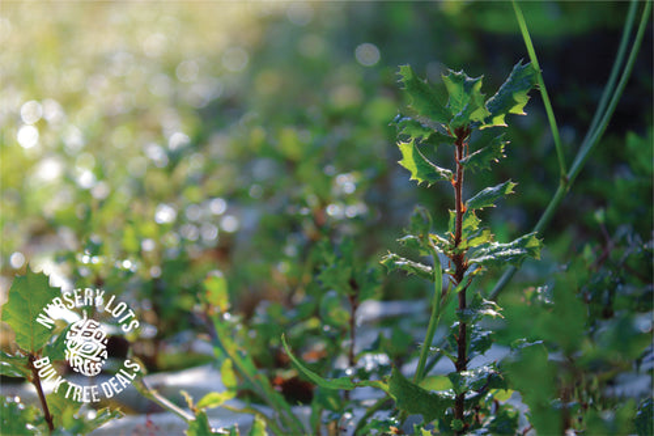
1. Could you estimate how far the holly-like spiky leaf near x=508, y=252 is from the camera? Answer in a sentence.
Measured from the camera, the holly-like spiky leaf near x=508, y=252 is 0.320 m away.
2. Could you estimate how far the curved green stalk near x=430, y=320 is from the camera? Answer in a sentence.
Measured from the camera, the curved green stalk near x=430, y=320 is 0.334 m away.
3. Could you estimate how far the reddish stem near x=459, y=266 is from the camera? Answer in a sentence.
Measured from the camera, the reddish stem near x=459, y=266 is 0.336 m away.
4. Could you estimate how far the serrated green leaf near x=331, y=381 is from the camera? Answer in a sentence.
Measured from the camera, the serrated green leaf near x=331, y=381 is 0.329 m away.
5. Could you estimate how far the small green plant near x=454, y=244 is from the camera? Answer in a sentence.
Measured from the camera, the small green plant near x=454, y=244 is 0.335 m away.
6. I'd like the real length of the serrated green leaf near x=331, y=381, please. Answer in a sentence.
The longest measurement of the serrated green leaf near x=331, y=381 is around 0.040 m.
